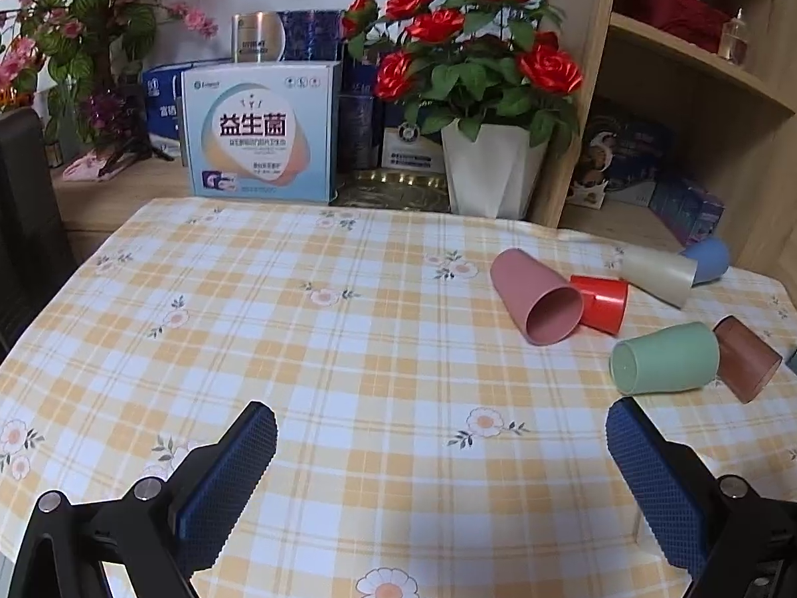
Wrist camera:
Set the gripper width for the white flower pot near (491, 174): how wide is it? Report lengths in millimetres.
136 millimetres.
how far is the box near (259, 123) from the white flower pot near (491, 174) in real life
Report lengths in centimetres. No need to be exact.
38 centimetres.
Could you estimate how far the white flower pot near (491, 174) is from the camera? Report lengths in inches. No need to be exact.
22 inches.
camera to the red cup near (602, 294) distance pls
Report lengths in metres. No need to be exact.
0.42 metres.
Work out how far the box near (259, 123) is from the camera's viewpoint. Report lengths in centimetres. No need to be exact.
58 centimetres.
